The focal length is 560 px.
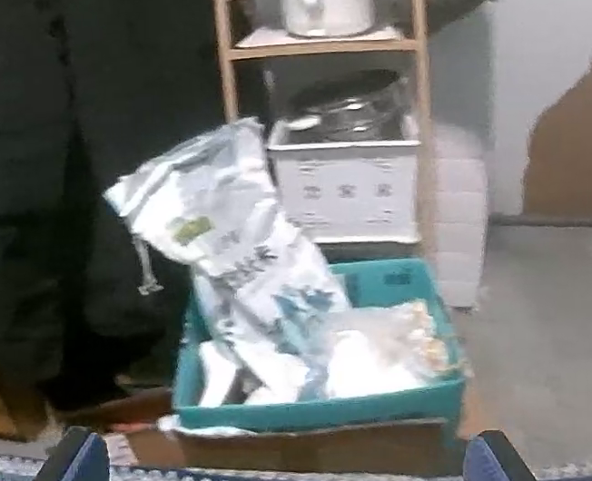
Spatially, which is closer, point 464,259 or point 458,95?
point 458,95

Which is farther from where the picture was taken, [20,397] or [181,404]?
[20,397]

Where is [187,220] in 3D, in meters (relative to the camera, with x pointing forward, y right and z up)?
(0.664, -0.130, 0.025)

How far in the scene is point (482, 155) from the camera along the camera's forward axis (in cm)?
114.8

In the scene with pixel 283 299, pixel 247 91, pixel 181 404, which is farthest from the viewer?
pixel 247 91

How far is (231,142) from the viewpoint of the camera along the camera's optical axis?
72.7cm

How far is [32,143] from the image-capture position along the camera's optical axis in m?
0.644

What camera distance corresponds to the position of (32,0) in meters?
0.620

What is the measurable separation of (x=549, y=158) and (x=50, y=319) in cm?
148.1

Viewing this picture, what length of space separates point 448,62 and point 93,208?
0.737 m

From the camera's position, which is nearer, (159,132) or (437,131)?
(159,132)

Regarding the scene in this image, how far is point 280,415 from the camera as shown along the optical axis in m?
0.625

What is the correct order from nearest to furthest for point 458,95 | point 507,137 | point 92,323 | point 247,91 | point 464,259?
point 92,323
point 247,91
point 458,95
point 464,259
point 507,137

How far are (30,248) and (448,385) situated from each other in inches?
21.85

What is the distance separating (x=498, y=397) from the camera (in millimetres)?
1069

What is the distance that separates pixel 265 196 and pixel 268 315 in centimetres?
16.9

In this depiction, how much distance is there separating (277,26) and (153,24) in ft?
0.925

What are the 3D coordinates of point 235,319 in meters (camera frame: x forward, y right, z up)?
(0.706, -0.077, -0.099)

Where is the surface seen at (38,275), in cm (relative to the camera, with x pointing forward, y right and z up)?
(70.8, -35.1, -4.2)

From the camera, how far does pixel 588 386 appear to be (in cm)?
105.7

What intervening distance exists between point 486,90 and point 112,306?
831 millimetres

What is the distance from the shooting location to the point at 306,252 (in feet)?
2.608

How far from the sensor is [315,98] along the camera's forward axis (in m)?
0.953
